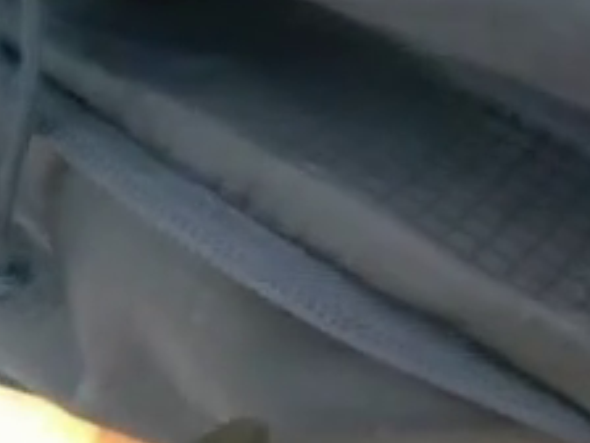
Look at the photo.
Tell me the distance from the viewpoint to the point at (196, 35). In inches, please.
~4.6 inches
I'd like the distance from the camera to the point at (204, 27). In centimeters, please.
~11.7 centimeters
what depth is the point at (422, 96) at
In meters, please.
~0.106 meters
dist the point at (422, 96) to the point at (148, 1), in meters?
~0.039 meters
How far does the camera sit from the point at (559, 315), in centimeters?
~9.2 centimeters
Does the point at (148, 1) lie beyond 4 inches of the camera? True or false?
true
